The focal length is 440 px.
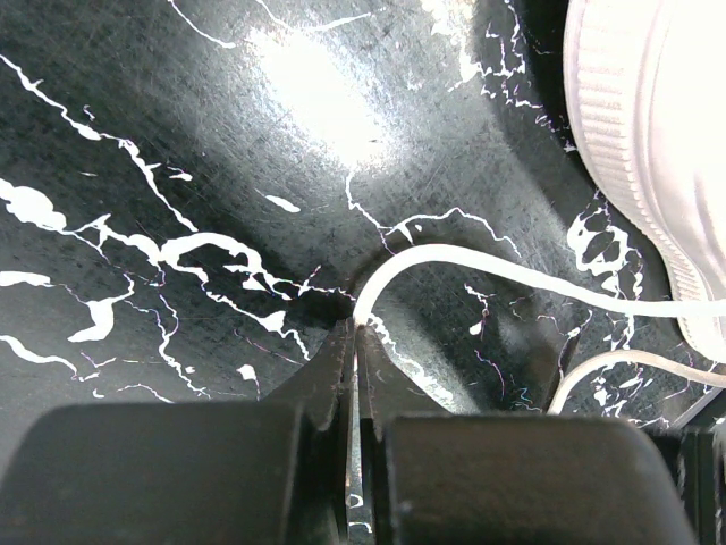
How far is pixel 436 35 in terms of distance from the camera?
0.122 m

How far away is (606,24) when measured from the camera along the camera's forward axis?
0.365ft

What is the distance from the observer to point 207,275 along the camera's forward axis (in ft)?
0.424

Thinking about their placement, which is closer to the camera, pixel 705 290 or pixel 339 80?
pixel 339 80

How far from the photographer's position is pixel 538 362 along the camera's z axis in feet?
0.671

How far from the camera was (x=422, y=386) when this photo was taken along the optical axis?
0.183m

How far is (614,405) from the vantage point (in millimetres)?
248

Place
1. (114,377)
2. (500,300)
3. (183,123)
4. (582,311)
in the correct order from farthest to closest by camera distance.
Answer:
(582,311), (500,300), (114,377), (183,123)

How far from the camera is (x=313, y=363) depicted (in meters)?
0.104

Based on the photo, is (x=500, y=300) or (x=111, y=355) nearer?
(x=111, y=355)

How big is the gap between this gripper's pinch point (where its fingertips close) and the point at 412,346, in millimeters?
31

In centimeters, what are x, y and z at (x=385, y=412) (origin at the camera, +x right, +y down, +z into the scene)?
(0.4, 2.4, 7.7)

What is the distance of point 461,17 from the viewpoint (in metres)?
0.122

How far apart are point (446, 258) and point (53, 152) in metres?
0.118

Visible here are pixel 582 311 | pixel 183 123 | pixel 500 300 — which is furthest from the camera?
pixel 582 311

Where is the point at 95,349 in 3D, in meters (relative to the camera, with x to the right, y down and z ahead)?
(-0.078, 0.021, 0.127)

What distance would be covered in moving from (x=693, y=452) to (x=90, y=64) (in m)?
0.203

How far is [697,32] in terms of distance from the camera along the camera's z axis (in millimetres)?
100

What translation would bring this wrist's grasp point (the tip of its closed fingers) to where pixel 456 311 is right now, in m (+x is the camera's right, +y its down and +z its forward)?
(0.037, -0.006, 0.022)

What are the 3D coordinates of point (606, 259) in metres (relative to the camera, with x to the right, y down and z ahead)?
(0.104, -0.007, 0.189)

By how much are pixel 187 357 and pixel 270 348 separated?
26mm

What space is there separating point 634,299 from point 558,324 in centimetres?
4.6

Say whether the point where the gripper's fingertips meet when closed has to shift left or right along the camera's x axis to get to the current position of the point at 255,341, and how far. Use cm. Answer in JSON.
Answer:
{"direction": "left", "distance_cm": 3.4}

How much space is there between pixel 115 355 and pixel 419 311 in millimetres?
101

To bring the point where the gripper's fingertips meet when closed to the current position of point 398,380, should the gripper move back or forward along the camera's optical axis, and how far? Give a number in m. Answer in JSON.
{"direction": "back", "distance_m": 0.054}

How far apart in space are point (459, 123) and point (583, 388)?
163 mm

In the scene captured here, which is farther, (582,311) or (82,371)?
(582,311)
